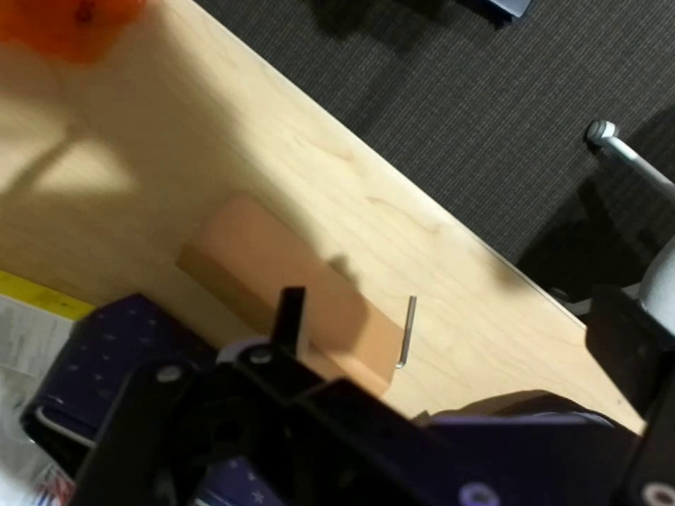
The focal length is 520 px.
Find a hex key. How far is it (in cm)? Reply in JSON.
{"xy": [407, 332], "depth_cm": 39.3}
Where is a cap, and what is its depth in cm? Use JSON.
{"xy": [521, 403], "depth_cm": 39.6}
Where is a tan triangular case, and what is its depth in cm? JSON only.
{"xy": [293, 269], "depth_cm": 34.8}
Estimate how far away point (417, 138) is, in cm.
111.8
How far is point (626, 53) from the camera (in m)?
1.085
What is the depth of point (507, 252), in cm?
117.5
